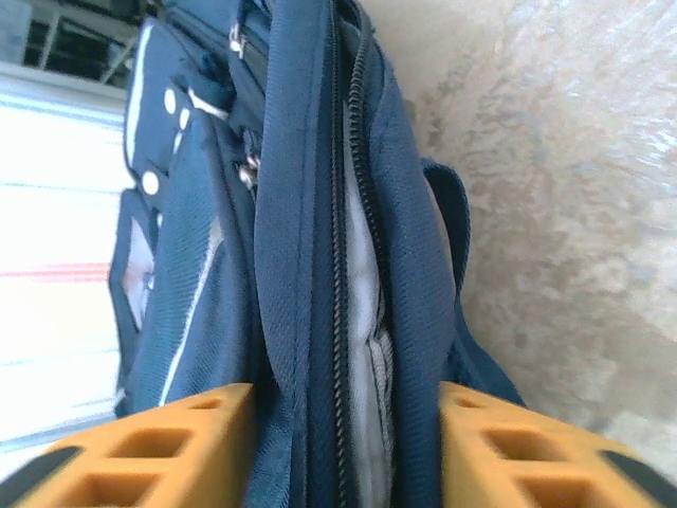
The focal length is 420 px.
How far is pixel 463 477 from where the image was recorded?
72 mm

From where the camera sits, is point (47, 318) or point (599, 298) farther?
point (47, 318)

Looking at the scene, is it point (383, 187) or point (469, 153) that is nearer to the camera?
point (383, 187)

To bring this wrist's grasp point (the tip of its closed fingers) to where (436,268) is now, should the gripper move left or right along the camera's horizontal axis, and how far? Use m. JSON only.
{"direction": "right", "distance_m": 0.022}

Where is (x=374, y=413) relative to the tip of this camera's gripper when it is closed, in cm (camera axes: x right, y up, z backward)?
(0.7, 0.1, 1.0)

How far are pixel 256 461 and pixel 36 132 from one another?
24.24 inches

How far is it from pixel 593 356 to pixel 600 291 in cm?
2.2

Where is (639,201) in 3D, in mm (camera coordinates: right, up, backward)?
(97, 16, -132)

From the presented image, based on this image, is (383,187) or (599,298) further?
(599,298)

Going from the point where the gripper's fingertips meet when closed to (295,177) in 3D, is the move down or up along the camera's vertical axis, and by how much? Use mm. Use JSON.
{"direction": "up", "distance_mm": 51}

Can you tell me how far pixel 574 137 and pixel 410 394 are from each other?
116 mm

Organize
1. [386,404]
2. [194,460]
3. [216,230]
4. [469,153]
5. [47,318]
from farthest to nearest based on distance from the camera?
[47,318]
[469,153]
[216,230]
[386,404]
[194,460]

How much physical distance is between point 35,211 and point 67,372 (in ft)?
0.74

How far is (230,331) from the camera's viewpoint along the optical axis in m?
0.11

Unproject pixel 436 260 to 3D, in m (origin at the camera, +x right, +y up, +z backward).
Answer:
(0.023, -0.002, -0.094)

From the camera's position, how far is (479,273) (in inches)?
6.91

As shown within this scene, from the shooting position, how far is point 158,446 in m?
0.07

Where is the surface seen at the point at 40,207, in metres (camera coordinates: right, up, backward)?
(-0.392, 0.058, -0.548)

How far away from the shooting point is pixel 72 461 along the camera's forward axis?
0.06 metres

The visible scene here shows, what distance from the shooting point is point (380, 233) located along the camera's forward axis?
96 mm

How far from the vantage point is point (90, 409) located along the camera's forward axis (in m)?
0.60

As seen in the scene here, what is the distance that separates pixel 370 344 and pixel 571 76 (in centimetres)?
12.7

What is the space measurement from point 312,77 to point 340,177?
0.03 meters

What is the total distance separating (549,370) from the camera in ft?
0.50

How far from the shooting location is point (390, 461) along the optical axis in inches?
3.29

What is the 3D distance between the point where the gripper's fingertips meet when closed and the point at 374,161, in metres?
0.06

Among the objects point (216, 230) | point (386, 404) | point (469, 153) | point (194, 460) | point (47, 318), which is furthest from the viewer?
point (47, 318)
